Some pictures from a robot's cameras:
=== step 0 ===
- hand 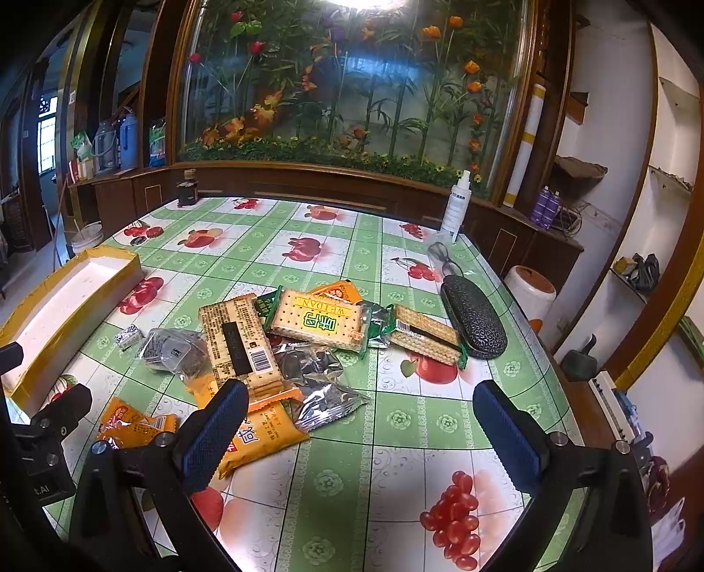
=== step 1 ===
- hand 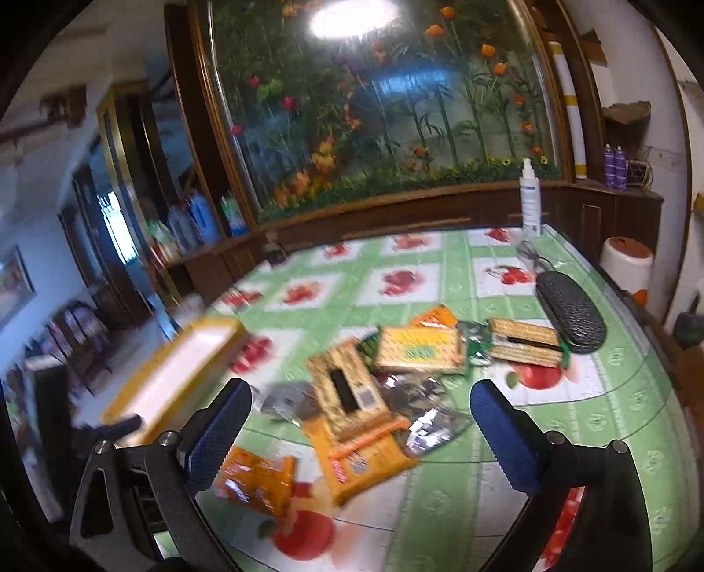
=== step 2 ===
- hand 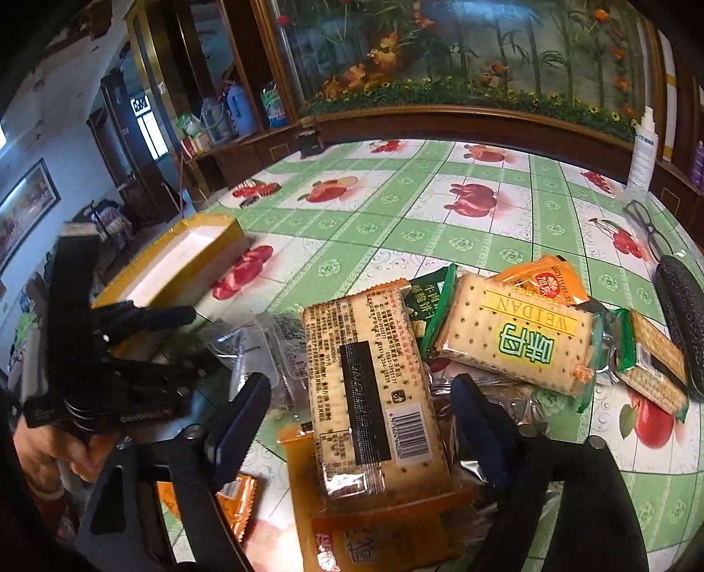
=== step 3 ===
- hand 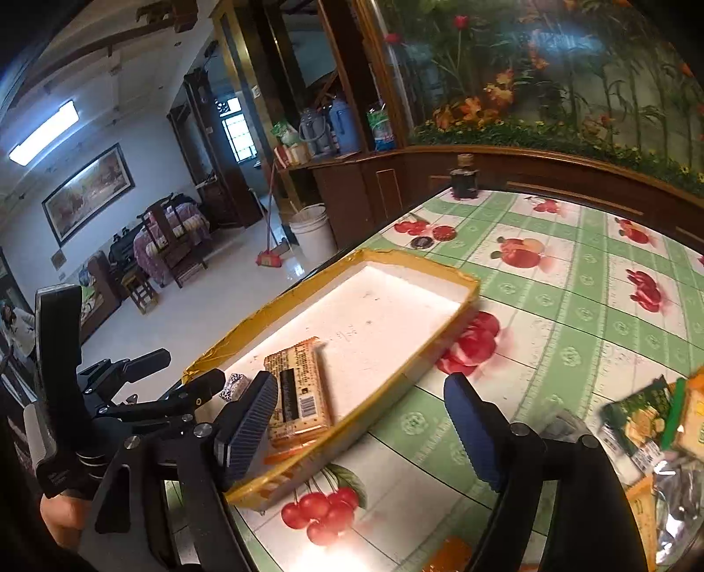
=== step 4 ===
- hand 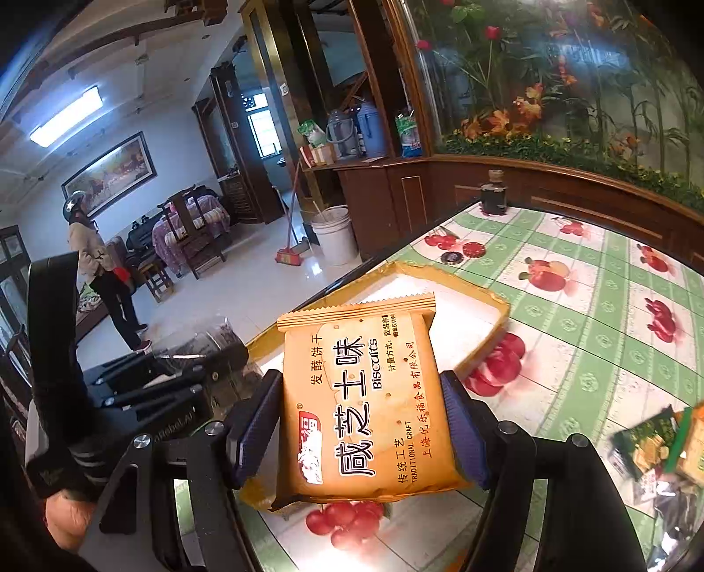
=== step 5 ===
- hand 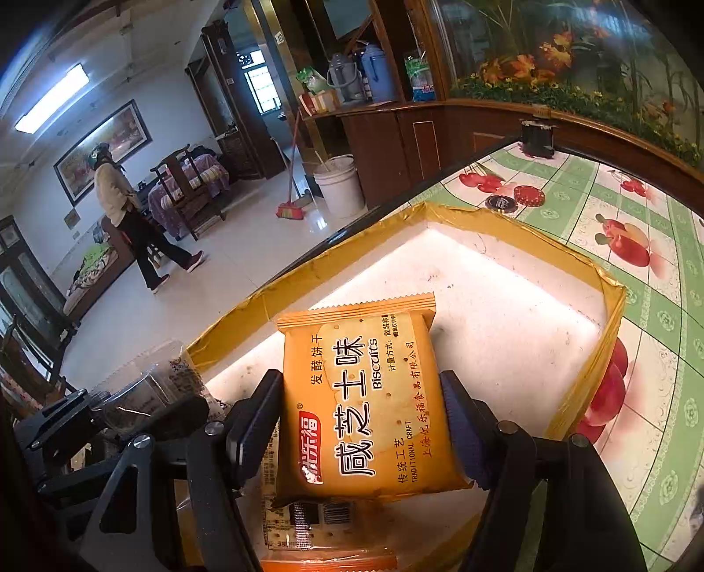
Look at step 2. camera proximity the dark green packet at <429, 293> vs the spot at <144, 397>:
the spot at <144, 397>
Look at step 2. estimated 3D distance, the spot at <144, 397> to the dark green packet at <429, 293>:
186 millimetres
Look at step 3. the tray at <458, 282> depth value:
265 millimetres
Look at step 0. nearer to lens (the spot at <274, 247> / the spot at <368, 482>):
the spot at <368, 482>
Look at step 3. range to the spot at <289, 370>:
250 millimetres
